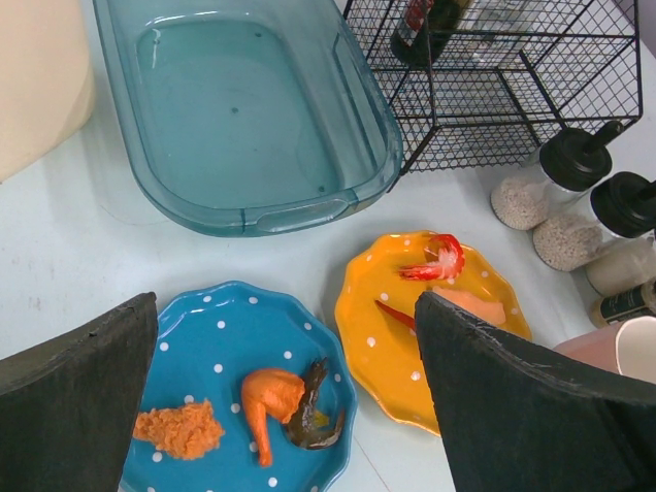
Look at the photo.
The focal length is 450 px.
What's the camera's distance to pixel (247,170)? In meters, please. Its depth is about 0.466 meters.
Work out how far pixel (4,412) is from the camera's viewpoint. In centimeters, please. Pixel (4,412) sits about 6.5 centimeters away.
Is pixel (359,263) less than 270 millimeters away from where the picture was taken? no
